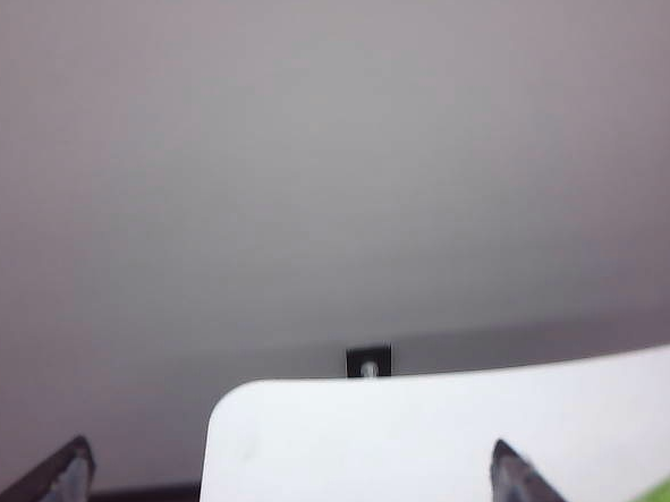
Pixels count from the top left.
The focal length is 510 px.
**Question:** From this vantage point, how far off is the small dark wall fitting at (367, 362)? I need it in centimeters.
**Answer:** Looks like 98.4 centimeters.

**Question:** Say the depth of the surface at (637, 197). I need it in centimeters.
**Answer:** 85.9 centimeters, roughly.

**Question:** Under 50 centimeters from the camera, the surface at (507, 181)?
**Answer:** no

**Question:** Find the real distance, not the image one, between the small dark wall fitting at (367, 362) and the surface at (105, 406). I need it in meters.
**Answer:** That's roughly 0.501 meters.

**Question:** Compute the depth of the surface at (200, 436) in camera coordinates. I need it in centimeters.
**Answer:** Approximately 104.6 centimeters.

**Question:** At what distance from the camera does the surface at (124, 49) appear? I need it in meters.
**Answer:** Estimated at 0.661 meters.

